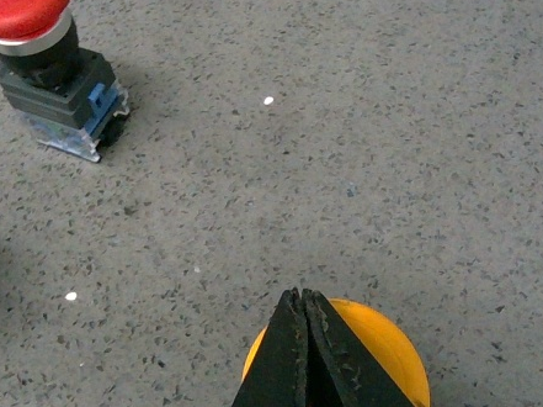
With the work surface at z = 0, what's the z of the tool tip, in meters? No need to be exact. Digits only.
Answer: 0.08
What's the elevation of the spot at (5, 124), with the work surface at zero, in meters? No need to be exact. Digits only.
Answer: 0.00
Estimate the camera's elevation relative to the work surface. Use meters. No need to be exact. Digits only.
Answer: 0.18
